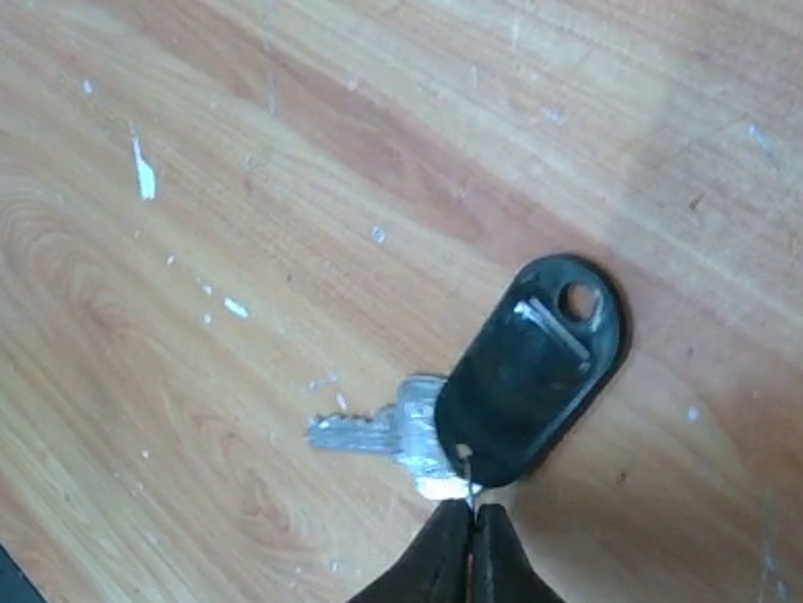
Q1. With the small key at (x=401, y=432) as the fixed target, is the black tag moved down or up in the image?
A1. down

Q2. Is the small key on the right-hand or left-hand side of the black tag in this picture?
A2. left

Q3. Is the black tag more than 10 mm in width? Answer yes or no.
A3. yes

